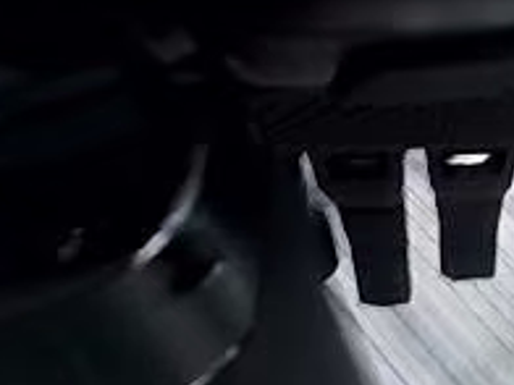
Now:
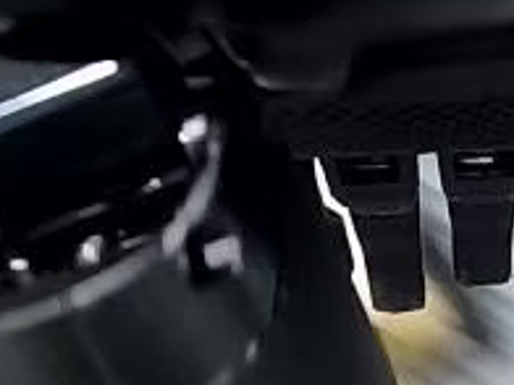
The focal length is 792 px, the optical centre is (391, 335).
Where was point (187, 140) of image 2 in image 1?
moved
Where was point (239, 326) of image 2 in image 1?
on the gripper
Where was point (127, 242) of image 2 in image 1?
on the gripper
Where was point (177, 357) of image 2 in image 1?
on the gripper
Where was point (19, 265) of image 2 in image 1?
on the gripper
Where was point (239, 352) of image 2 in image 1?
on the gripper
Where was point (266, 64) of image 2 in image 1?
on the gripper
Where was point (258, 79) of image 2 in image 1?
on the gripper
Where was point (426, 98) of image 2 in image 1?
on the gripper
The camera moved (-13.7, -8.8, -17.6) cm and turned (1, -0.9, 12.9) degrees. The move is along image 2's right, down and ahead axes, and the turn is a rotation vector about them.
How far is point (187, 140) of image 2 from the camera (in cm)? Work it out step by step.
In image 1: it moved, so can't triangulate
Estimated depth ~ 6.0 cm
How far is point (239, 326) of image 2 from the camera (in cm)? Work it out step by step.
In image 1: it moves with the camera, so can't triangulate
Estimated depth ~ 6.1 cm
